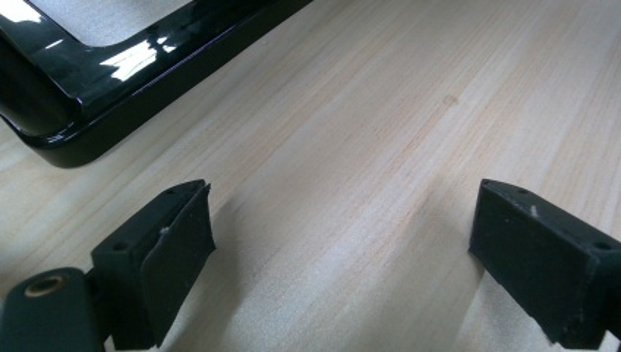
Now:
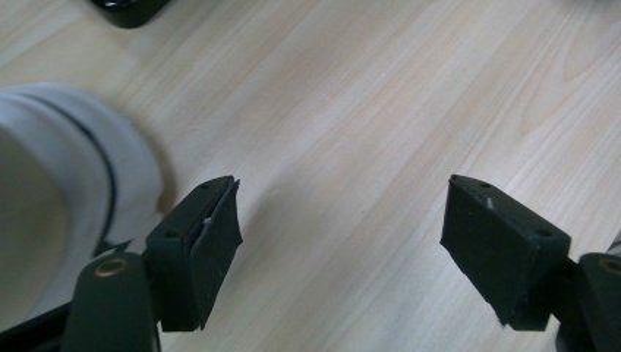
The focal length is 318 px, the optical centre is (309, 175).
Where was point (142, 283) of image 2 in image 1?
on the gripper
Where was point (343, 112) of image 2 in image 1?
[351, 255]
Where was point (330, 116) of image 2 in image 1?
[332, 264]
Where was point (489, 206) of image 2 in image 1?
on the gripper
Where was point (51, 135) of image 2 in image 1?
out of view
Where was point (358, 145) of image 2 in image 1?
[380, 309]
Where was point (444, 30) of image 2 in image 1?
[478, 132]
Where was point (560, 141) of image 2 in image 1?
out of view
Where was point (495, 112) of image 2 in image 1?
hidden
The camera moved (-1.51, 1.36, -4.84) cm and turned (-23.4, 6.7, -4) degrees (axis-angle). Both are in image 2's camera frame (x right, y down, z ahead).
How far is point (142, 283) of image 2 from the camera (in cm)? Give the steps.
In image 1: it moves with the camera, so can't triangulate
Depth by eye ≈ 6.0 cm
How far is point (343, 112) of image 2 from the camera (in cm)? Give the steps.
In image 1: (351, 255)
Lens distortion: small
Corrected for the turn = (351, 255) rotated by (23.4, -6.7, 4) degrees = (312, 124)
Shift in x = 312 - 343 = -31 px
Pixels from centre = 312 - 309 = 3 px
Depth = (focal length · move right - pixels from centre · move ahead) / shift = (318 · (-1.51) - 3 · (-4.84)) / (-31) = (-480.18 - (-14.52)) / (-31) = -465.66 / (-31) = 15.0 cm
